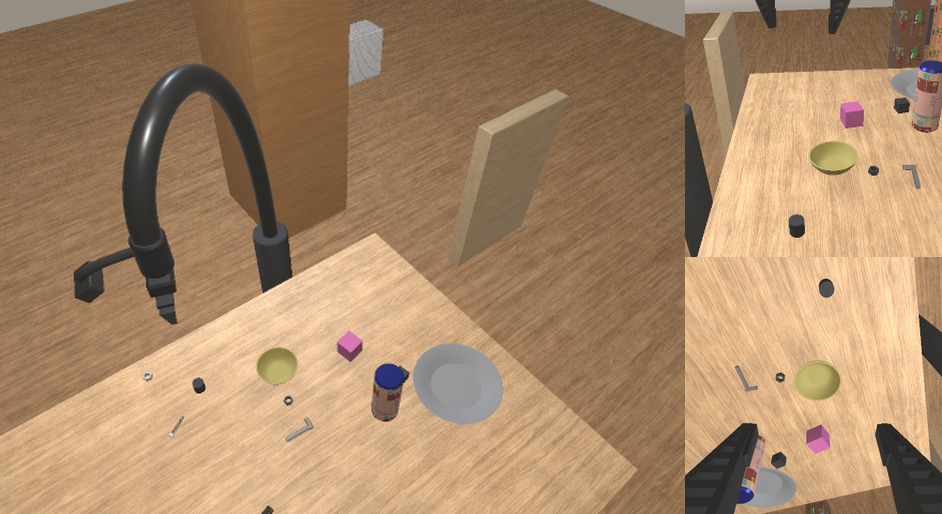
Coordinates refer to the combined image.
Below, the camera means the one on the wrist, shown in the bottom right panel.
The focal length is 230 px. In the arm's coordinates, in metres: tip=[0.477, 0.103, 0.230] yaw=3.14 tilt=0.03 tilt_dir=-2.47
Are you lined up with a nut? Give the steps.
Nut: at (780, 379)
Where the gripper would land: (814, 294)
Gap right in the image ≈ -0.065 m
Gap up in the image ≈ -0.156 m
Image right, in the arm's axes = (cos(yaw), sin(yaw)) = (cos(3.14), sin(3.14)) = (-1.000, 0.002)
Image up, in the arm's axes = (-sin(yaw), cos(yaw)) = (-0.002, -1.000)
Move = gap right × image right + gap up × image up = -0.065 × (-1.000, 0.002) + (-0.156) × (-0.002, -1.000) = (0.065, 0.156) m
New position = tip + move = (0.477, 0.103) + (0.065, 0.156) = (0.542, 0.259) m
Distance to move = √(0.065² + 0.156²) = 0.169 m
Lined up (within 0.02 m)? 0.169 ≥ 0.02, so no
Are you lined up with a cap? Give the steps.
Cap: at (826, 288)
Where the gripper would land: (814, 294)
Gap right in the image ≈ 0.016 m
Gap up in the image ≈ 0.014 m
Image right, in the arm's axes = (cos(yaw), sin(yaw)) = (cos(3.14), sin(3.14)) = (-1.000, 0.002)
Image up, in the arm's axes = (-sin(yaw), cos(yaw)) = (-0.002, -1.000)
Move = gap right × image right + gap up × image up = 0.016 × (-1.000, 0.002) + 0.014 × (-0.002, -1.000) = (-0.016, -0.014) m
New position = tip + move = (0.477, 0.103) + (-0.016, -0.014) = (0.461, 0.089) m
Distance to move = √((-0.016)² + (-0.014)²) = 0.021 m
Lined up (within 0.02 m)? 0.021 ≥ 0.02, so no
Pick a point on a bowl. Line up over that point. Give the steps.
Bowl: at (818, 380)
Where the gripper would land: (814, 294)
Gap right in the image ≈ 0.006 m
Gap up in the image ≈ -0.158 m
Image right, in the arm's axes = (cos(yaw), sin(yaw)) = (cos(3.14), sin(3.14)) = (-1.000, 0.002)
Image up, in the arm's axes = (-sin(yaw), cos(yaw)) = (-0.002, -1.000)
Move = gap right × image right + gap up × image up = 0.006 × (-1.000, 0.002) + (-0.158) × (-0.002, -1.000) = (-0.006, 0.158) m
New position = tip + move = (0.477, 0.103) + (-0.006, 0.158) = (0.471, 0.261) m
Distance to move = √((-0.006)² + 0.158²) = 0.158 m
Lined up before the move (within 0.02 m)? 0.158 ≥ 0.02, so no
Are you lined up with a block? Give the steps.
Block: at (818, 439)
Where the gripper would land: (814, 294)
Gap right in the image ≈ 0.007 m
Gap up in the image ≈ -0.282 m
Image right, in the arm's axes = (cos(yaw), sin(yaw)) = (cos(3.14), sin(3.14)) = (-1.000, 0.002)
Image up, in the arm's axes = (-sin(yaw), cos(yaw)) = (-0.002, -1.000)
Move = gap right × image right + gap up × image up = 0.007 × (-1.000, 0.002) + (-0.282) × (-0.002, -1.000) = (-0.006, 0.282) m
New position = tip + move = (0.477, 0.103) + (-0.006, 0.282) = (0.471, 0.385) m
Distance to move = √((-0.006)² + 0.282²) = 0.282 m
Lined up (within 0.02 m)? 0.282 ≥ 0.02, so no
